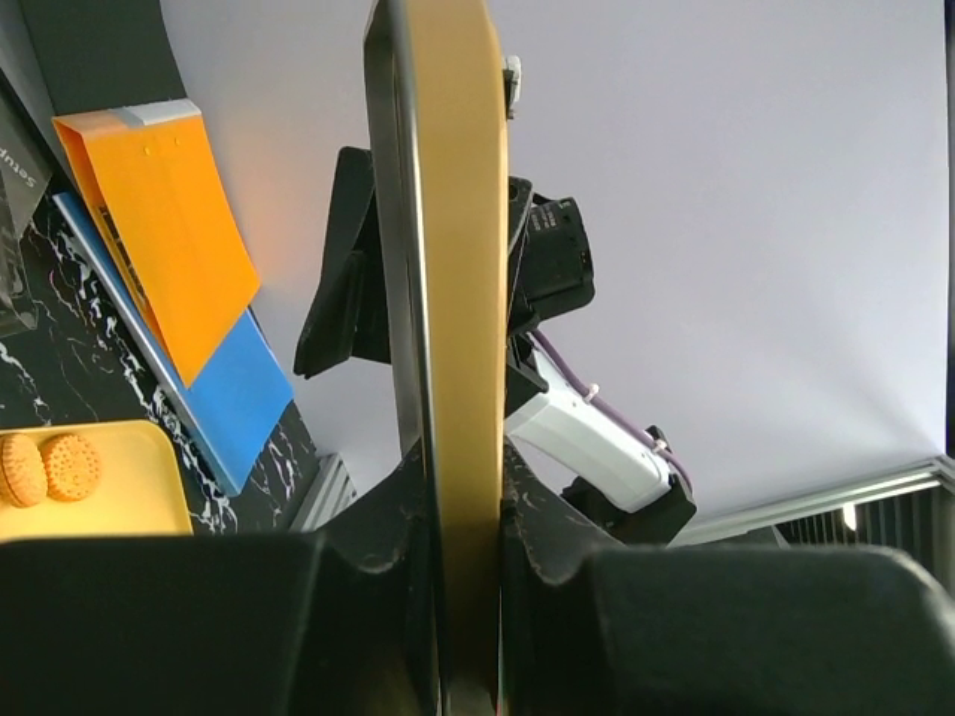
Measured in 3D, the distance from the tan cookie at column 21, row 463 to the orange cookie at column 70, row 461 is 48 millimetres.
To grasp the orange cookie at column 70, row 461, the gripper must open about 40 millimetres.
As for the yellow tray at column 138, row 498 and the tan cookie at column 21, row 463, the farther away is the yellow tray.
